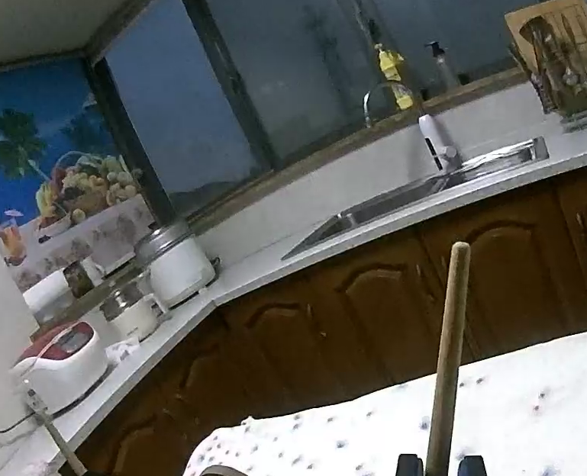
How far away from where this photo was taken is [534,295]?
1067mm

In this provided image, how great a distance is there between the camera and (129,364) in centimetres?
128.9

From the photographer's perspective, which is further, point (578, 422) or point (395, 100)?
point (395, 100)

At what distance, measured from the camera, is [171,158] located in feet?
7.394

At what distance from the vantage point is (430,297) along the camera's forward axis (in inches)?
46.74

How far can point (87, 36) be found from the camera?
214.5 cm

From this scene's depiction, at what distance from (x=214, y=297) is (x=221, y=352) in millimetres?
181

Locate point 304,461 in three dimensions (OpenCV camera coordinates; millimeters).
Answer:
(3, 224, 440)

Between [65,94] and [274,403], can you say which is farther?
[65,94]

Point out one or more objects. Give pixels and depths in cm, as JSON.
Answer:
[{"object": "wooden spatula", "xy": [446, 372], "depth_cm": 12.2}]

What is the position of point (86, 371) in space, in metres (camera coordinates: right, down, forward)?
(-0.618, 0.336, 1.235)

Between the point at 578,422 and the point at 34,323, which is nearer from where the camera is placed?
the point at 578,422

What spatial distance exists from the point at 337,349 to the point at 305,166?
784 millimetres

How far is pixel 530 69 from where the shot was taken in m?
1.226

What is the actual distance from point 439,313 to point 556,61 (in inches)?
33.09

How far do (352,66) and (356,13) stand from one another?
0.224 metres

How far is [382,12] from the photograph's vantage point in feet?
5.467

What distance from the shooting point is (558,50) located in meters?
1.171
